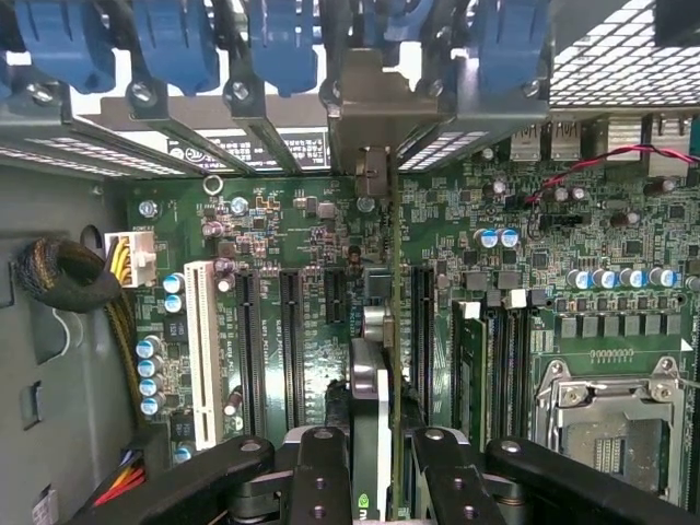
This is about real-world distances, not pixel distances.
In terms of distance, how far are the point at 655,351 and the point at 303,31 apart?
0.743ft

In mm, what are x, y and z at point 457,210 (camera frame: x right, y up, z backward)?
(51, 27, -202)

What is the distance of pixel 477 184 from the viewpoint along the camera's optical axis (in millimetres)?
201

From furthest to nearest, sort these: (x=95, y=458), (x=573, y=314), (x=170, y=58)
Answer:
(x=573, y=314) > (x=95, y=458) > (x=170, y=58)

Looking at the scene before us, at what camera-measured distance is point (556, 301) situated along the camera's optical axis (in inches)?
8.17

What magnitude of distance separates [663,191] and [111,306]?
0.835ft

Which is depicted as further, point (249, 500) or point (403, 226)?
point (403, 226)

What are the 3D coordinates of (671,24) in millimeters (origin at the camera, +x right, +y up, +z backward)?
(54, 41, -71)

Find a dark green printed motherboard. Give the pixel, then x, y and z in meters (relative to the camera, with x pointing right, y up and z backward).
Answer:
(316, 275), at (-0.015, -0.004, -0.203)

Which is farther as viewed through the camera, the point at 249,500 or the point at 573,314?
the point at 573,314

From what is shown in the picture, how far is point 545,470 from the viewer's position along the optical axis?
0.091 metres

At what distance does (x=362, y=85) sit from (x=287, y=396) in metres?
0.159

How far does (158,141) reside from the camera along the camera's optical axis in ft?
0.401

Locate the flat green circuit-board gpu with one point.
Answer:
(392, 360)

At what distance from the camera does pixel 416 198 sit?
0.201m

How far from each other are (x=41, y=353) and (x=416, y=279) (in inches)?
5.92

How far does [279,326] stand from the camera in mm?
205

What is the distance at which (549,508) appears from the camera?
9.0cm

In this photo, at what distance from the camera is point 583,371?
21.2 centimetres
